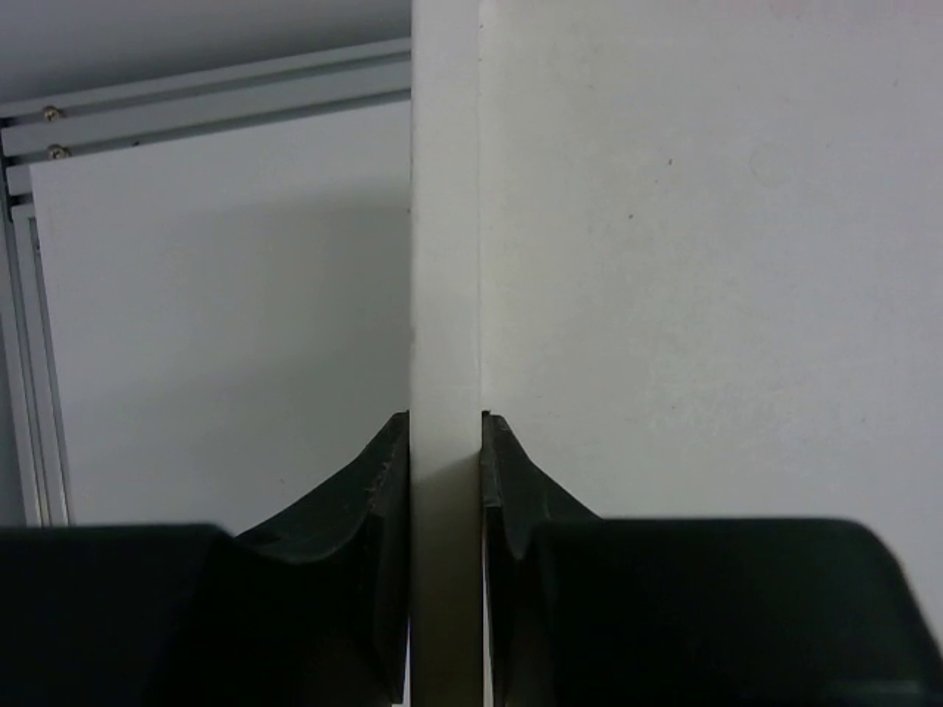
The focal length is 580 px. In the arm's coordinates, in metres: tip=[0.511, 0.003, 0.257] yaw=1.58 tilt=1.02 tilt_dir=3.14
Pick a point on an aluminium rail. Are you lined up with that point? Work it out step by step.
Aluminium rail: at (207, 100)
Spot straight below the gripper: (451, 425)
Error right in the image ≈ -0.180 m
Error up in the image ≈ 0.238 m
Image right, in the arm's axes = (cos(yaw), sin(yaw)) = (cos(1.58), sin(1.58)) = (-0.009, 1.000)
Image up, in the arm's axes = (-sin(yaw), cos(yaw)) = (-1.000, -0.009)
Move = error right × image right + error up × image up = -0.180 × (-0.009, 1.000) + 0.238 × (-1.000, -0.009) = (-0.236, -0.182) m
Goal = tip + move = (0.511, 0.003) + (-0.236, -0.182) = (0.275, -0.179) m
Length of the move = √((-0.236)² + (-0.182)²) = 0.298 m
Lined up (within 0.02 m)? 0.298 ≥ 0.02, so no
